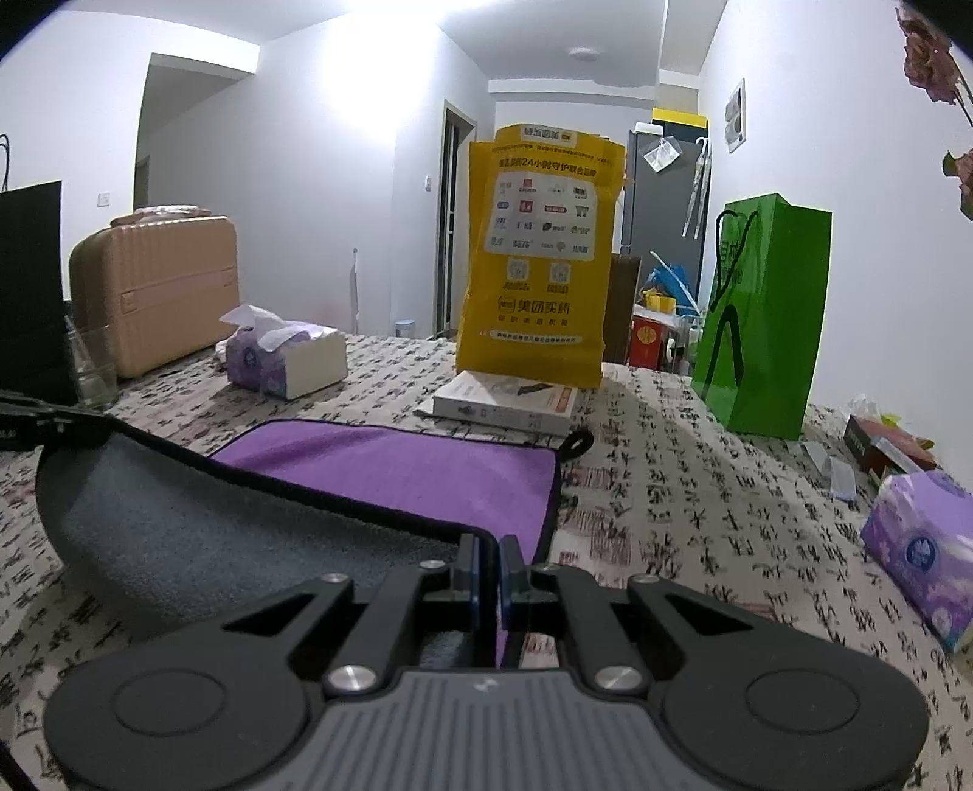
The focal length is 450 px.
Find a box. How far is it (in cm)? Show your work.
Pixel: (491, 399)
Opposite edges: (437, 390), (572, 412)
Size in pixels = √((572 - 437)² + (412 - 390)²) = 137 px
Actual size ≈ 13.1 cm
Depth = focal length · actual size / size in pixels = 450 · 13.1 / 137 = 43.0 cm
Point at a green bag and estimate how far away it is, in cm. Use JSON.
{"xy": [758, 347], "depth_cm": 40.9}
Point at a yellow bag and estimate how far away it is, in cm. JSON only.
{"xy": [545, 188], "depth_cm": 41.6}
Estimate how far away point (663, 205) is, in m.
2.49
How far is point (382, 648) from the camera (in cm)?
6.3
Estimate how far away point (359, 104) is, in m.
2.29
